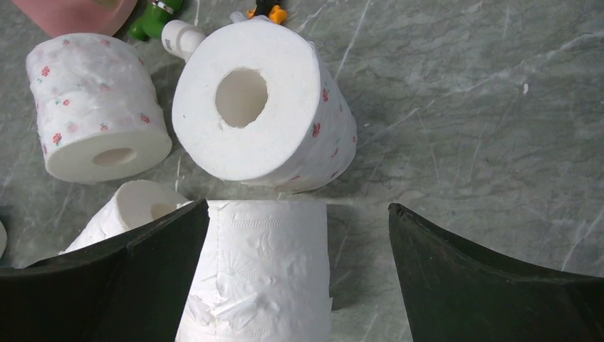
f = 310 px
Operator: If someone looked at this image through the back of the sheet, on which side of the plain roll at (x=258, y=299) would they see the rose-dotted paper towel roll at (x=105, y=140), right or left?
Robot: Right.
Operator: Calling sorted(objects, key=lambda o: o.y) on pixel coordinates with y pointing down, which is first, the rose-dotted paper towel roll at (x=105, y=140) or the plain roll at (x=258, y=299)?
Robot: The rose-dotted paper towel roll.
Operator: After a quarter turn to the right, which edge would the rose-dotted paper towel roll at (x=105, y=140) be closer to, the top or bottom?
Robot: Top.
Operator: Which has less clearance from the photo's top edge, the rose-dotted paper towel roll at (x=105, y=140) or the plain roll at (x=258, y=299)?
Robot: The rose-dotted paper towel roll.
